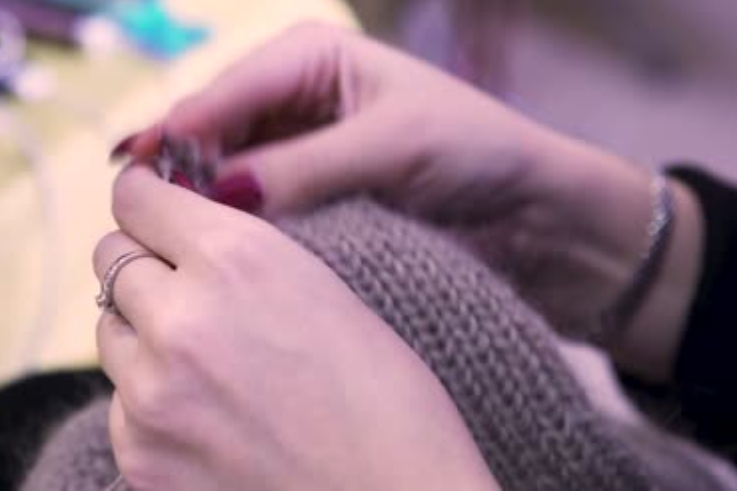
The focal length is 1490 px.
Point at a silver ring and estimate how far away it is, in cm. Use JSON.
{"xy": [110, 280], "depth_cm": 37.4}
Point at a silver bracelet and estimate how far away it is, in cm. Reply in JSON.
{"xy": [646, 264], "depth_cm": 50.1}
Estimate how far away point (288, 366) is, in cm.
35.9
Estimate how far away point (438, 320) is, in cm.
38.9
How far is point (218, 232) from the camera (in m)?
0.367
